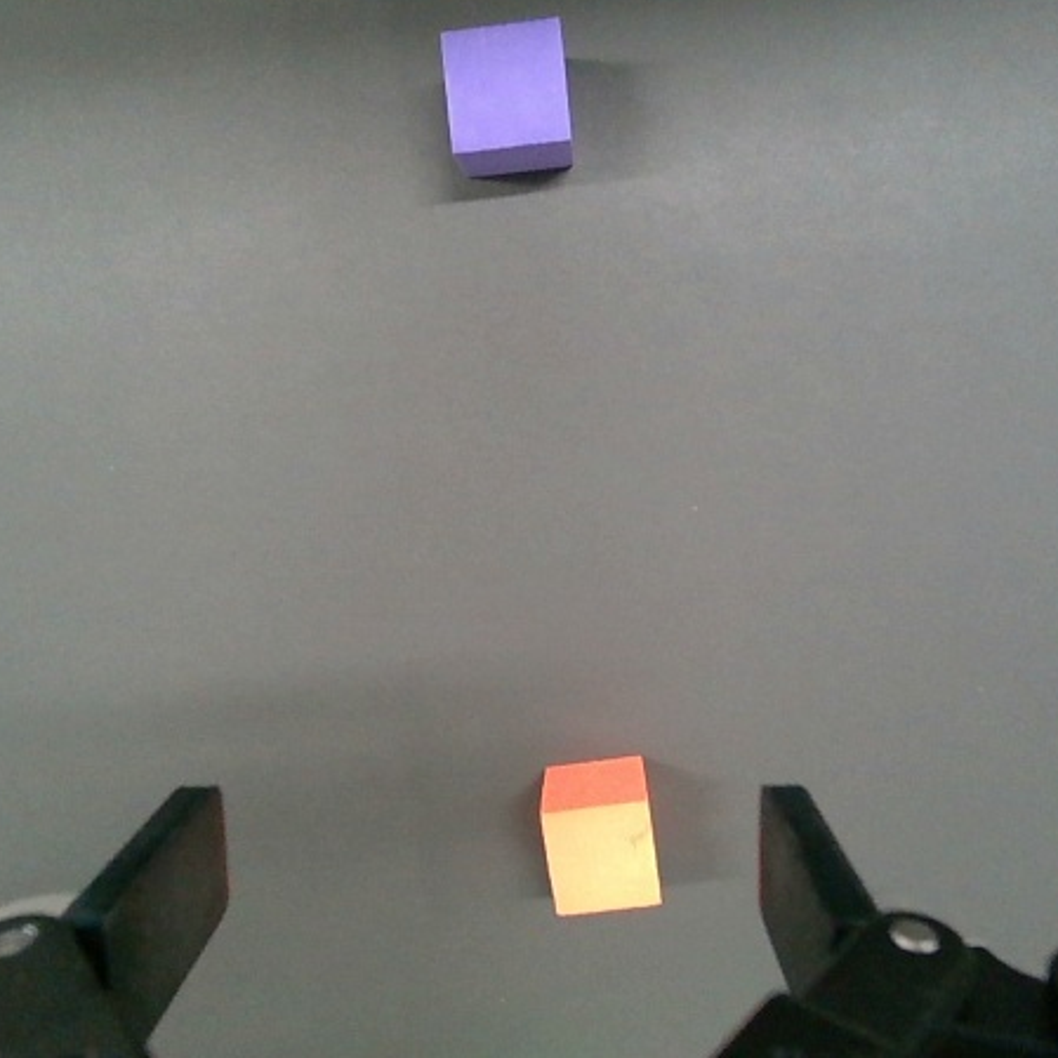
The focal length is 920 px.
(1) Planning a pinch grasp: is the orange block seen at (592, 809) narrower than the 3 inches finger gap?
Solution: yes
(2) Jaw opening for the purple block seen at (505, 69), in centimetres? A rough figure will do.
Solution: ~6 centimetres
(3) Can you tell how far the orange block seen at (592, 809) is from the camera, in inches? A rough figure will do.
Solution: ~20 inches
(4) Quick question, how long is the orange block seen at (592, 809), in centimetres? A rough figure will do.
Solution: ~8 centimetres
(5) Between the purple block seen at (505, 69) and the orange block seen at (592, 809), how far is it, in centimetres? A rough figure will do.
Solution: ~40 centimetres
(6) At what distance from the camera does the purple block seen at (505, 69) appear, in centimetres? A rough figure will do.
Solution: ~46 centimetres
